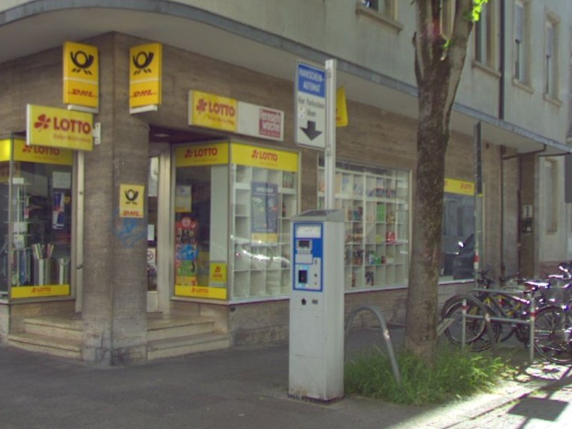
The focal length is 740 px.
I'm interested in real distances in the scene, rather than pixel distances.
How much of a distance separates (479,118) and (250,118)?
20.4 ft

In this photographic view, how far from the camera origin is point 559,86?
21303 millimetres

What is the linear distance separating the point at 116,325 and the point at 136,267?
2.16ft

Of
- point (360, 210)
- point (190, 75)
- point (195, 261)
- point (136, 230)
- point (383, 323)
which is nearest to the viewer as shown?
point (383, 323)

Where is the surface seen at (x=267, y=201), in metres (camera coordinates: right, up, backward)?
(-0.28, 0.17, -10.15)

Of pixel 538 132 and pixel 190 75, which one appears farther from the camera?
pixel 538 132

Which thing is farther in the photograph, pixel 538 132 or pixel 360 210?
pixel 538 132

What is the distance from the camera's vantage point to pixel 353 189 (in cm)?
1202

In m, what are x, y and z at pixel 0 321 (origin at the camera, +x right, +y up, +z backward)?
(-3.61, -1.32, -8.97)

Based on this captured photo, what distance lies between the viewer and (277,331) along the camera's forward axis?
10.3 metres

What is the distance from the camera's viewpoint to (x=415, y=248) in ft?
26.0

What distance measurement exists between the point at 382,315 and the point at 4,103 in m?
5.41

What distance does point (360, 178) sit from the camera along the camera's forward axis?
488 inches

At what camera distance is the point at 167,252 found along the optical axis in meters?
10.0

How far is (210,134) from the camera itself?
956 cm

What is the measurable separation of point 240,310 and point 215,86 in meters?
2.83

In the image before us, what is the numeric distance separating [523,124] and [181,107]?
29.7 feet

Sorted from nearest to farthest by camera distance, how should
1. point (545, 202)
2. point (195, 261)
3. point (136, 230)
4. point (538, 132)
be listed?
point (136, 230)
point (195, 261)
point (538, 132)
point (545, 202)

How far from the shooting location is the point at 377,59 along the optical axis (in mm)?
12857

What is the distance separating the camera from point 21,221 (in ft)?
30.8

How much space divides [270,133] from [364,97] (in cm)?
272

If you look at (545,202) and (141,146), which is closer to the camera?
(141,146)

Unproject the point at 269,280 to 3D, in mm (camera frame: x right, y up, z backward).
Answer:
(-252, -912, -10418)
